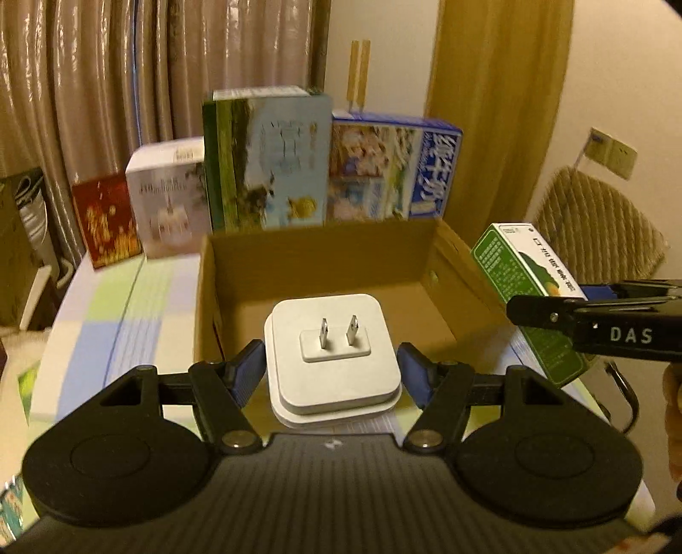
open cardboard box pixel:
[320, 264]
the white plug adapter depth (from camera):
13 cm
